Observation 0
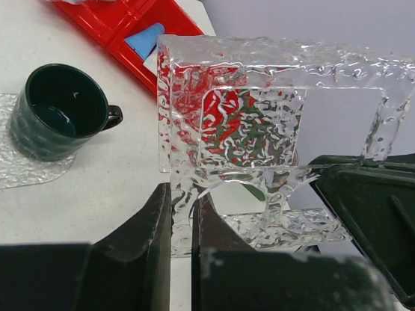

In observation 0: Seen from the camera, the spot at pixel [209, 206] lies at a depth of 112 mm.
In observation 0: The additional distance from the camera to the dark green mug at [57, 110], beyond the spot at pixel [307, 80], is 253 mm.
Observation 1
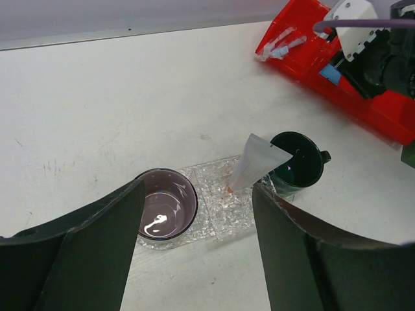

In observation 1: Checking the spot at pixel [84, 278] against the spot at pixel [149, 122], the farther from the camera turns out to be the spot at pixel [149, 122].
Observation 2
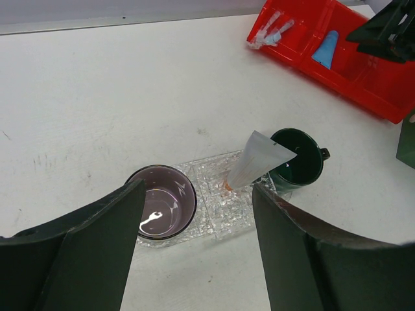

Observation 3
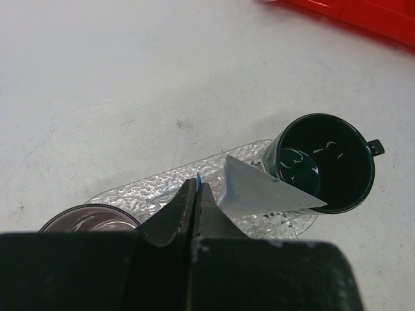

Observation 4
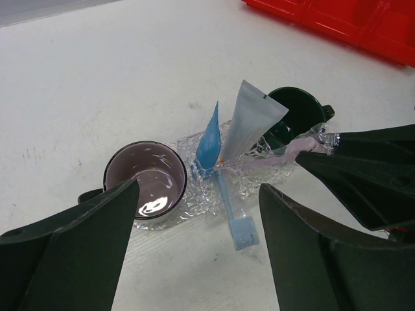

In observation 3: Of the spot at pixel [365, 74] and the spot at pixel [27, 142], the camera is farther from the spot at pixel [365, 74].
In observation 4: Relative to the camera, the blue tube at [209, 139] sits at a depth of 257 mm.
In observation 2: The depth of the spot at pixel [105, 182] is 378 mm.
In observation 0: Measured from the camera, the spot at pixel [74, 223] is 345 mm away.
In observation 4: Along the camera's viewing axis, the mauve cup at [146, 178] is 354 mm out.
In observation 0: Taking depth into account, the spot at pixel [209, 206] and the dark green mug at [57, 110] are 327 mm apart.
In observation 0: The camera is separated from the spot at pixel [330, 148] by 699 mm.
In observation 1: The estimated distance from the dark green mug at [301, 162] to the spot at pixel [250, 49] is 296 mm.
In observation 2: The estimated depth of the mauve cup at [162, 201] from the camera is 374 mm.
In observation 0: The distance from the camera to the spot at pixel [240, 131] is 117 mm.
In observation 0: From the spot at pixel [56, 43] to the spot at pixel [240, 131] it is 416 mm.
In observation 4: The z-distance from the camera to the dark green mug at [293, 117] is 386 mm.
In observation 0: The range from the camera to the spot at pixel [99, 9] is 496 mm.
